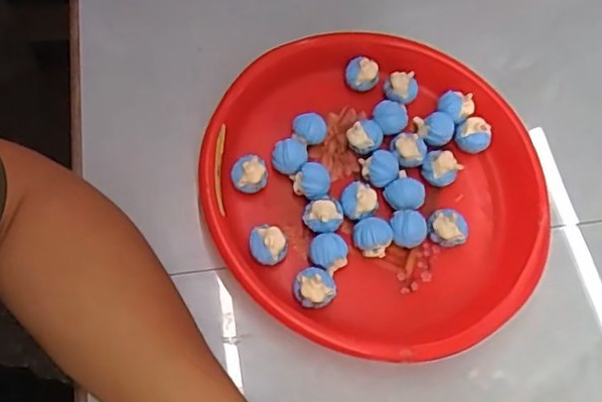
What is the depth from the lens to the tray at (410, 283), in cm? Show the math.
Edges: (197, 195), (548, 195)
Actual size across the line of sight ~ 27.0 cm
Size in the image = 548 - 197 = 351 px
Focal length ~ 580 px
Distance from the camera = focal length * actual size / size in the image = 580 * 27.0 / 351 = 44.6 cm
